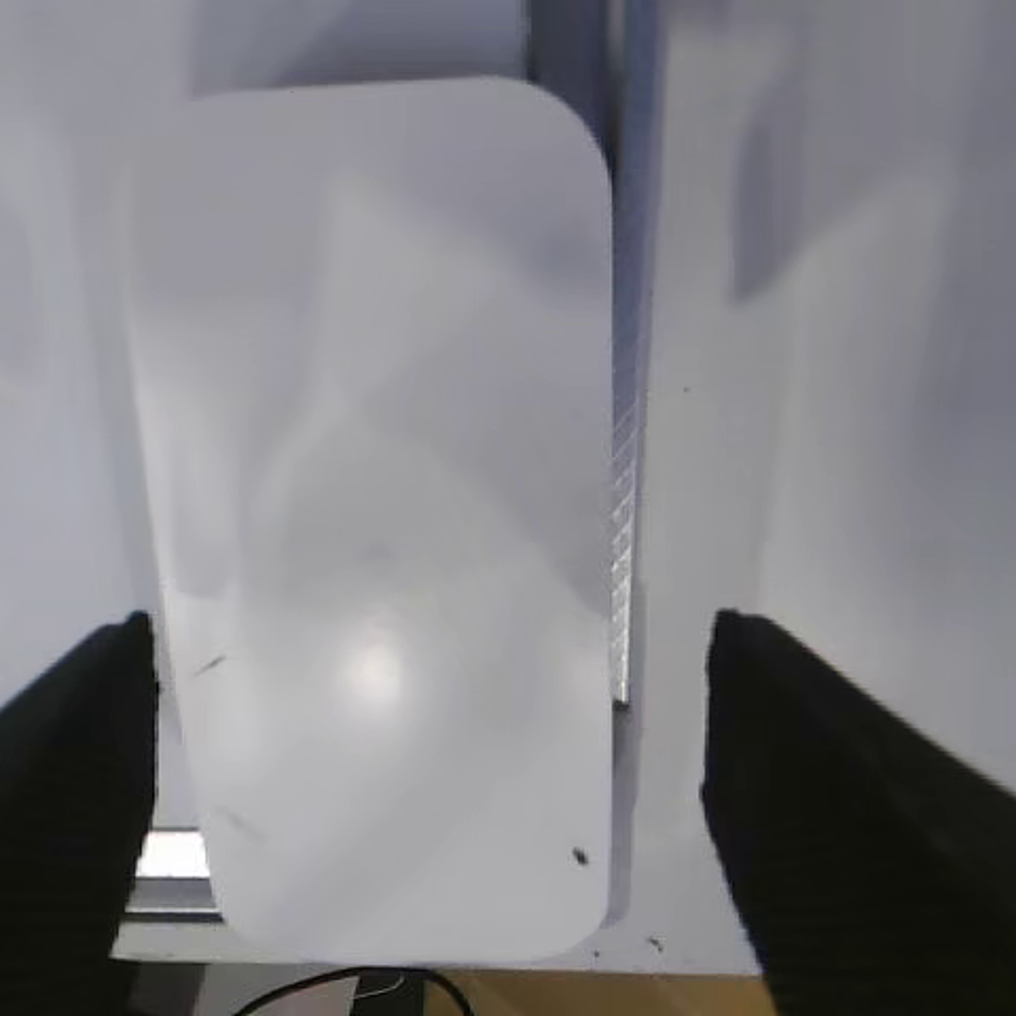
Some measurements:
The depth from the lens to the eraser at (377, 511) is 13.4 centimeters.
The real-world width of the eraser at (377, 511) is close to 5.9 centimeters.
